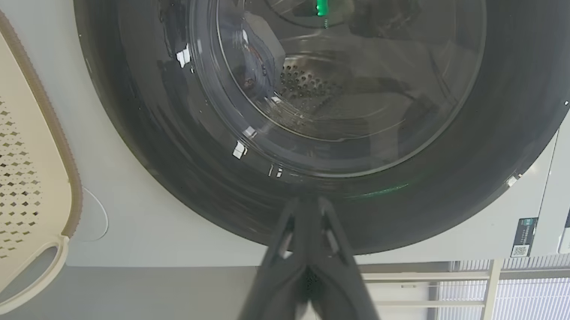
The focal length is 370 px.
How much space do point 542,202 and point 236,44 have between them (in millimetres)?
407

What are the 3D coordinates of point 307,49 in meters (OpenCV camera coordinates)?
(0.026, -0.118, 0.394)

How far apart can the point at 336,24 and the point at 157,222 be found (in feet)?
1.153

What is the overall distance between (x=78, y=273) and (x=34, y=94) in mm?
353

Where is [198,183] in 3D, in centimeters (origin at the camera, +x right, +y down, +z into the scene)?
(-9.5, 2.7, 42.3)

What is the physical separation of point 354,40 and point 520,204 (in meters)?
0.285

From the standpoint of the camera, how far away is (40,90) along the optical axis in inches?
16.80

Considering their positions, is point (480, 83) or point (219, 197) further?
point (219, 197)

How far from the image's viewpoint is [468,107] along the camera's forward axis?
36.6 cm

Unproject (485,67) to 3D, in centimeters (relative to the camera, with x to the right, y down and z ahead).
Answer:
(20.1, -9.3, 34.7)

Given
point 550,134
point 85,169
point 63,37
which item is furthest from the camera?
point 85,169

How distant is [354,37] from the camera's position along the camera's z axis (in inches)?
14.90

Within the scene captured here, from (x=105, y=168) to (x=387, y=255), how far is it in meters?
0.387

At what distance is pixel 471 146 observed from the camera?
37.4 cm

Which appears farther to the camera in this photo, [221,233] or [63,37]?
[221,233]

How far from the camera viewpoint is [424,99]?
0.382 m

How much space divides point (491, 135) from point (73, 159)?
0.483 m

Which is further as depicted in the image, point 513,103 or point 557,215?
point 557,215

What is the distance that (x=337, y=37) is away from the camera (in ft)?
1.254

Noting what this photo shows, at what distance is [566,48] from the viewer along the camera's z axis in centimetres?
30.1

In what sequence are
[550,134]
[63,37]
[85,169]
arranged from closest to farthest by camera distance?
[550,134] → [63,37] → [85,169]

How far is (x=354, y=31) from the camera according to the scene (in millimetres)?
376

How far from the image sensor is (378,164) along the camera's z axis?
415mm
